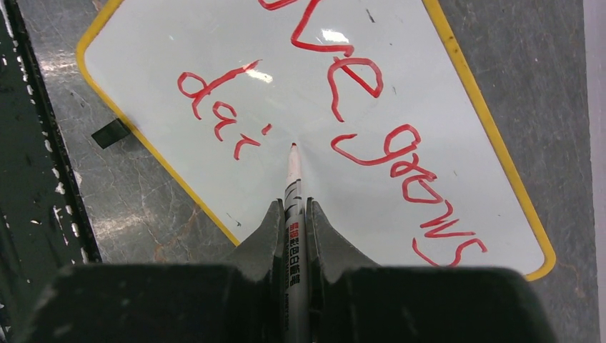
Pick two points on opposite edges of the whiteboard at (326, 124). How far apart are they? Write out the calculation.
True span ≈ 26.0 cm
Opposite edges: (108, 103), (502, 141)
Span in the image = √((502 - 108)² + (141 - 103)²) = 396 px
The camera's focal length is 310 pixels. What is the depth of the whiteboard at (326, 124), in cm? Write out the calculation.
Depth = focal length × true span / span in the image = 310 × 26.0 / 396 = 20.4 cm
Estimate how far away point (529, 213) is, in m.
0.184
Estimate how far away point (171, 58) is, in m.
0.198
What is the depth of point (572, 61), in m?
0.472
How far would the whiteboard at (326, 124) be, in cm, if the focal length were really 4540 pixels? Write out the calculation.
Depth = focal length × true span / span in the image = 4540 × 26.0 / 396 = 298.1 cm
